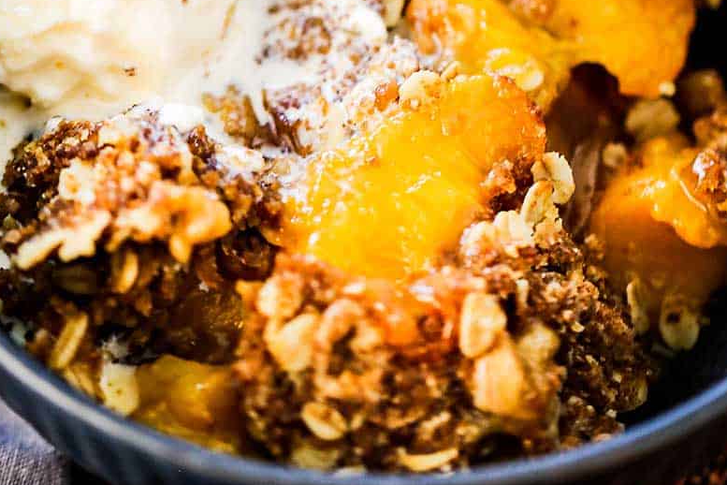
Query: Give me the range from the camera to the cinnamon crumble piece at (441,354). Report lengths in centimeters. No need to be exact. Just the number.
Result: 29
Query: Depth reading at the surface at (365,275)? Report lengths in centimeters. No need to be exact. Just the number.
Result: 30
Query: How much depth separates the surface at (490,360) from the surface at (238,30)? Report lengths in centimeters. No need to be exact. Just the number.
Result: 5
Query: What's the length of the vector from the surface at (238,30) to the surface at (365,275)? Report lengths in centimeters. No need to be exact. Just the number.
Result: 5
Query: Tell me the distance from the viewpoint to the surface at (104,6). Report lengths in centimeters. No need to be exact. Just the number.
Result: 33
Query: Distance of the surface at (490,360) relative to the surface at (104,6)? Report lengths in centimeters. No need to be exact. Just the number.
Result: 8
